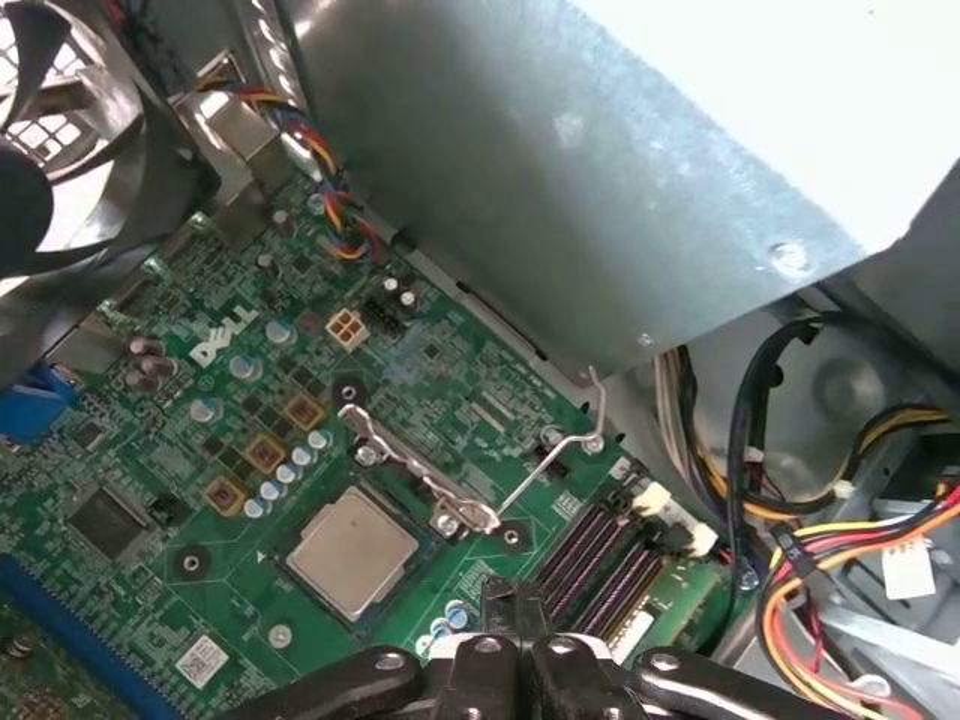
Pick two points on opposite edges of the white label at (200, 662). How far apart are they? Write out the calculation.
Physical size ≈ 1.4 cm
Opposite edges: (187, 677), (218, 645)
Size in the image = sqrt((218 - 187)^2 + (677 - 645)^2) = 45 px
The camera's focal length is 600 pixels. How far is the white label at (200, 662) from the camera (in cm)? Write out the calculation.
Distance = focal length * physical size / size in the image = 600 * 1.4 / 45 = 18.7 cm
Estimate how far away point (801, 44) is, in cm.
8.2
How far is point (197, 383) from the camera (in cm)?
20.5
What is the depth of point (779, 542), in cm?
18.7
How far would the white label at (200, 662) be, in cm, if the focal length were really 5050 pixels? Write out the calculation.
Distance = focal length * physical size / size in the image = 5050 * 1.4 / 45 = 157.1 cm
